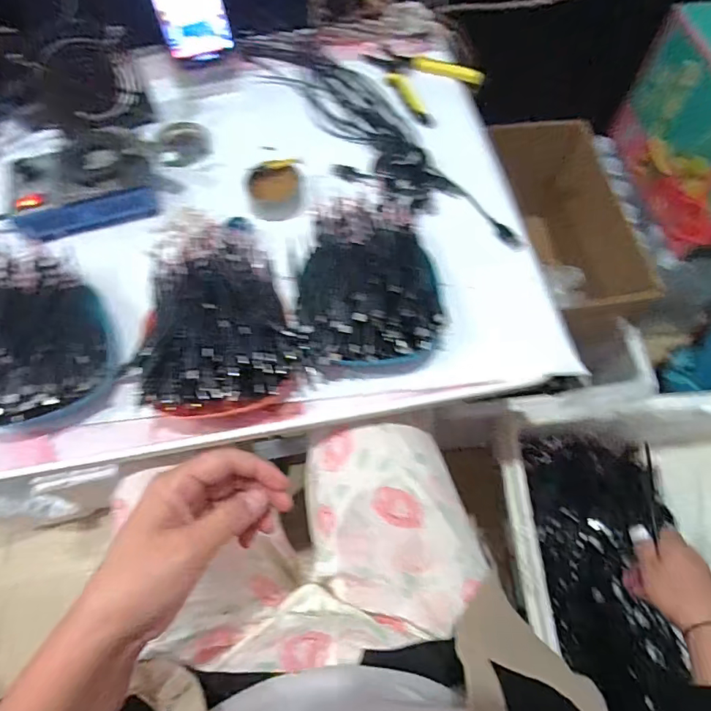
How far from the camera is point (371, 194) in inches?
19.23

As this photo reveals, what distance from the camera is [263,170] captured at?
531 millimetres

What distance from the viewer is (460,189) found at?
538 millimetres

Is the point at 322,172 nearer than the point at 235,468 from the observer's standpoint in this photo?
No

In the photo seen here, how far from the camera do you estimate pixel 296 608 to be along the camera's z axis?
18.09 inches

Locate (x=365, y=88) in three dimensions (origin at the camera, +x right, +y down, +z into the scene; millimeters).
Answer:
(13, -347, 618)

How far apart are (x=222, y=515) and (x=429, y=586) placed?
0.221m

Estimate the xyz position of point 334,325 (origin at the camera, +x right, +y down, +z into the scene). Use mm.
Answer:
(-18, -26, 418)

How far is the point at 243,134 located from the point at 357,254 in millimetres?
272

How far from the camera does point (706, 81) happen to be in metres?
0.728

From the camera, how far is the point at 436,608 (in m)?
0.414

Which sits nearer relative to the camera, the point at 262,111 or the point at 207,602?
the point at 207,602

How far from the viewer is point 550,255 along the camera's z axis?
3.228 ft

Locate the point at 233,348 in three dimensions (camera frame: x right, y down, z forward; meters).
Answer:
(-0.102, -0.006, 0.399)

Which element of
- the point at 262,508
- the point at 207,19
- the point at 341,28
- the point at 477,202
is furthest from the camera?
the point at 341,28

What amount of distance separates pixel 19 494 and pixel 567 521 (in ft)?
2.874

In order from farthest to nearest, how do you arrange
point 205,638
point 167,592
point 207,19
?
point 207,19 → point 205,638 → point 167,592

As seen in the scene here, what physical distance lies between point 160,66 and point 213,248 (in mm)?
352

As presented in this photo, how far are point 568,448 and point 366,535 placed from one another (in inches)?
14.80

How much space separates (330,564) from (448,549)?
4.57 inches

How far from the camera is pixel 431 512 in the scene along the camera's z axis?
44.1cm

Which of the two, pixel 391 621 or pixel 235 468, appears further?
pixel 391 621

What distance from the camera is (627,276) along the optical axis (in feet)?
2.371
